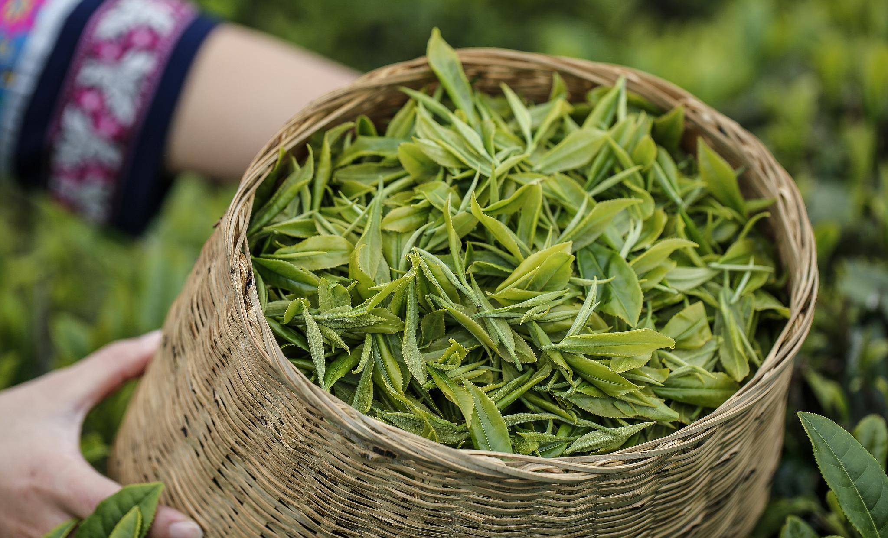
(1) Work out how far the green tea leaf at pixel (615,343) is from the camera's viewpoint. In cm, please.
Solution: 37.5
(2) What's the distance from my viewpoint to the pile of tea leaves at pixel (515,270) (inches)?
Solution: 15.2
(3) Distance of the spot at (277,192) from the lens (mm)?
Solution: 408
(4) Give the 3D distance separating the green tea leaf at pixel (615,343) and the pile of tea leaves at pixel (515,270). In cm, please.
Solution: 5.0
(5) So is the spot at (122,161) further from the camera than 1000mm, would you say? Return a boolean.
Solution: False
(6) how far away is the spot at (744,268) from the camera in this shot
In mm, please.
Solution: 419
